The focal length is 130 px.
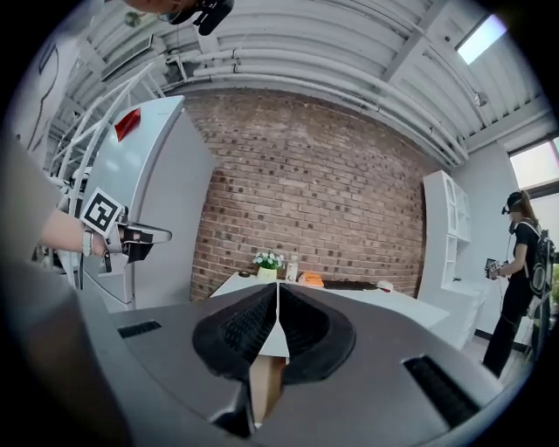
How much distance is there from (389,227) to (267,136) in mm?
1314

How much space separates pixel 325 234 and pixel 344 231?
0.529ft

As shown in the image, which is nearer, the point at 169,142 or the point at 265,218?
the point at 169,142

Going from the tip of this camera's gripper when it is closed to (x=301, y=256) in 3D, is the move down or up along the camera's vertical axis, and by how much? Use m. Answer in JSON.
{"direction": "down", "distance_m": 0.196}

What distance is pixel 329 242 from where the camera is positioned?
36.63 inches

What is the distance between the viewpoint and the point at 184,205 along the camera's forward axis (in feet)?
2.06

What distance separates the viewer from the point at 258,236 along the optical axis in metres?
0.91

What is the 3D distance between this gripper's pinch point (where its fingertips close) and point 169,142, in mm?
636

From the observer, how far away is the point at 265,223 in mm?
922

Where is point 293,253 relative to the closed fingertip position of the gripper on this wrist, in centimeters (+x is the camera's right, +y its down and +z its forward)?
(11.4, 17.6, 80.3)

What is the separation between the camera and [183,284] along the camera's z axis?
698 mm

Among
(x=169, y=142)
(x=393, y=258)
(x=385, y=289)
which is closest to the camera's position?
(x=169, y=142)

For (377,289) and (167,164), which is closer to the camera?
(167,164)

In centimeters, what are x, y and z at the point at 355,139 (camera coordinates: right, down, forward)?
(73.3, -78.7, 104.6)

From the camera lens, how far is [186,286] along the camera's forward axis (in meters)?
0.73

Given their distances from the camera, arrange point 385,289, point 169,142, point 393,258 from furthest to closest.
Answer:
point 393,258, point 385,289, point 169,142

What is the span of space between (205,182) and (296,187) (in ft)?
2.11

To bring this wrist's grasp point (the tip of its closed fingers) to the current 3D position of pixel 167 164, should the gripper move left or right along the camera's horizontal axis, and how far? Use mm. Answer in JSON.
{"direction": "left", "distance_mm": 453}

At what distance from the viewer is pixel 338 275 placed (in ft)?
2.97

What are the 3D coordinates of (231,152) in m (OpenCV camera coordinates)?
(-0.384, -0.556, 0.964)

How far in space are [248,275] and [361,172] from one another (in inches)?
47.93

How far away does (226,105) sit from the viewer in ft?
3.34

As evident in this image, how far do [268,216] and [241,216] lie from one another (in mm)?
193

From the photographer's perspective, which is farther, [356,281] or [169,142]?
[356,281]

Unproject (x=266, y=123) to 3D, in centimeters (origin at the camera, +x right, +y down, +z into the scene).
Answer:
(-10.4, -86.3, 101.0)

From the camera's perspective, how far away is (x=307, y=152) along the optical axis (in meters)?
1.00

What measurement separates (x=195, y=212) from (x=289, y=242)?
0.66 metres
